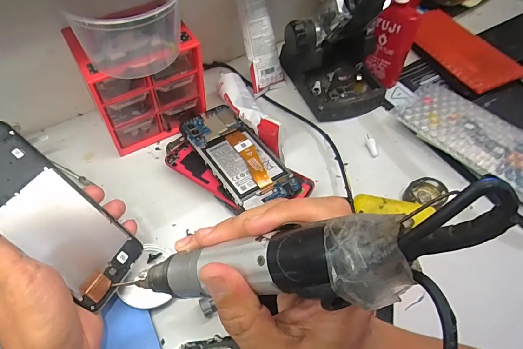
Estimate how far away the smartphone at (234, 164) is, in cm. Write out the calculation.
Opposite edges: (205, 111), (291, 198)
True size across the view ≈ 14.4 cm
Size in pixels = √((291 - 205)² + (198 - 111)²) = 122 px
Focal length ≈ 350 px
Distance from the camera = focal length × true size / size in pixels = 350 × 14.4 / 122 = 41.3 cm
